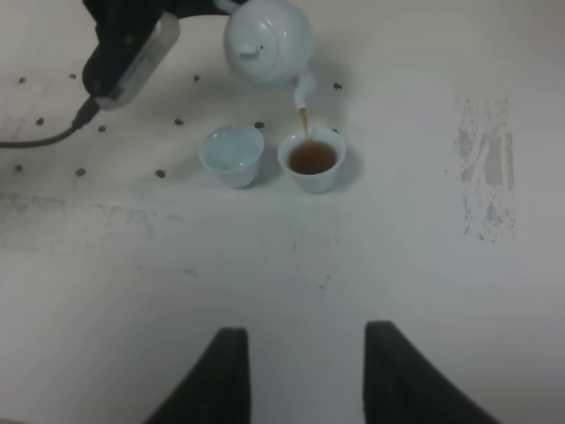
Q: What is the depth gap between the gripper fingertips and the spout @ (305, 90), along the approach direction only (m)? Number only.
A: 0.38
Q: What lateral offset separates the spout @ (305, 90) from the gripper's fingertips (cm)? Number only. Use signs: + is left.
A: -2
